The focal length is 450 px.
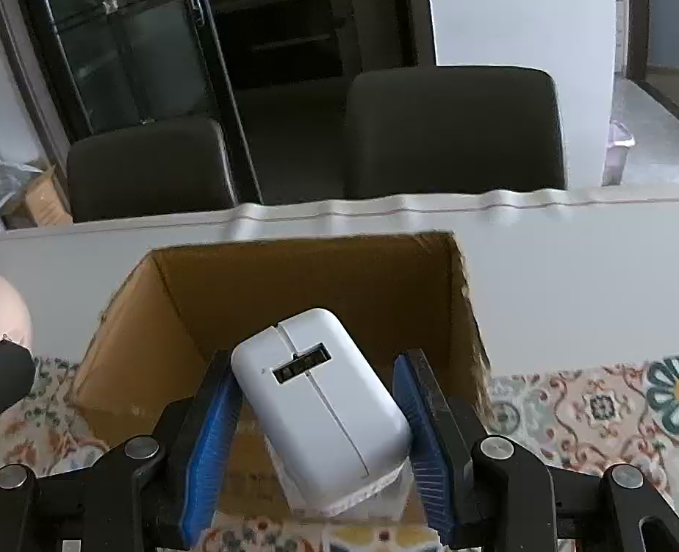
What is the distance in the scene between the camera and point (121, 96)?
5.074 feet

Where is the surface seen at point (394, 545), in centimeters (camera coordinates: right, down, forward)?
(4.1, 19.6, 28.5)

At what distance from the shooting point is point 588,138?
1.358 m

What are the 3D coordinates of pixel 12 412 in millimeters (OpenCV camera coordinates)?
(-379, 169, 413)

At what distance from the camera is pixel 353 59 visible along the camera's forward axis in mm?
1517

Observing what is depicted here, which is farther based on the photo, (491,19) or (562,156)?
(491,19)

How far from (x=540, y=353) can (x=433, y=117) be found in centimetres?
46.9

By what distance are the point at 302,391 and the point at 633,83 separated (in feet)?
12.416

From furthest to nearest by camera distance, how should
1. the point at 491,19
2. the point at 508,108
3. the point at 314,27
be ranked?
the point at 314,27 → the point at 491,19 → the point at 508,108

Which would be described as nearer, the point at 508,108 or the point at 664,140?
the point at 508,108

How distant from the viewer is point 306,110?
2818 mm

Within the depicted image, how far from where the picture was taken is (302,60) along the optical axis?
10.043 ft

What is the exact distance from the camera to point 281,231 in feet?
1.962

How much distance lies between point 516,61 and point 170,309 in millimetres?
1296

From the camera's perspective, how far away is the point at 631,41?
261.7 centimetres

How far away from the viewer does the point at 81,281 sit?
1.923 feet

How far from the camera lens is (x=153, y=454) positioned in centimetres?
7.2

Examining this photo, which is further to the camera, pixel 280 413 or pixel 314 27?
pixel 314 27

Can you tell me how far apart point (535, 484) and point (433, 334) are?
10.99 inches

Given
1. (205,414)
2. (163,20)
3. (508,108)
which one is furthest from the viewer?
(163,20)

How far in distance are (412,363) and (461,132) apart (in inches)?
27.05

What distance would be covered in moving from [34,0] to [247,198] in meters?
1.242

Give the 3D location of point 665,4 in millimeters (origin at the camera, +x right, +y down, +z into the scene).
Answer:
(2508, -1971, 2280)
